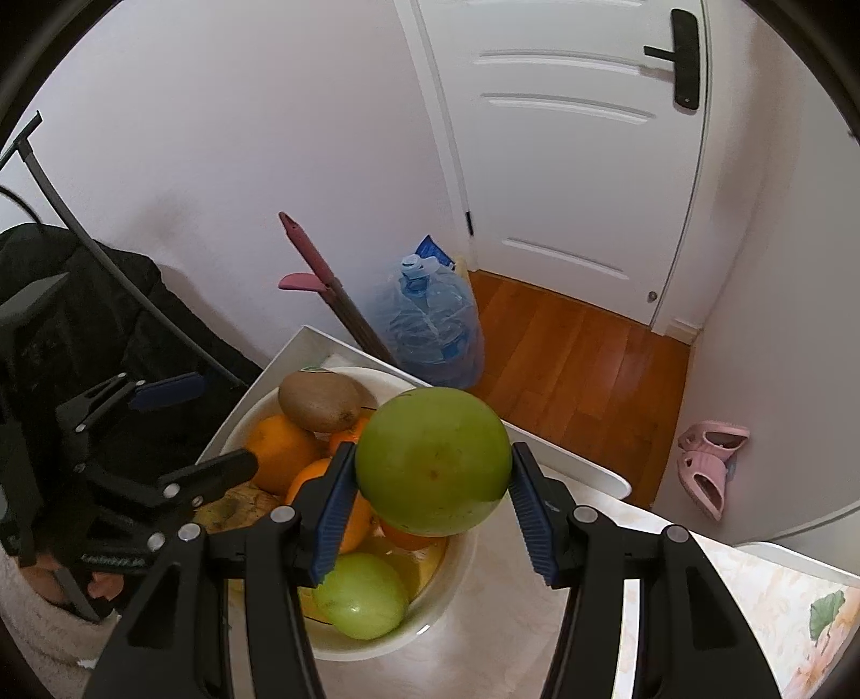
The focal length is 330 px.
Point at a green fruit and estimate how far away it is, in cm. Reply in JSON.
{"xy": [434, 452], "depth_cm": 9.0}
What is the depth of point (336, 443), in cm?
19.8
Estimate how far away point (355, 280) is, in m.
0.906
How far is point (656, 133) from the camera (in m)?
0.512
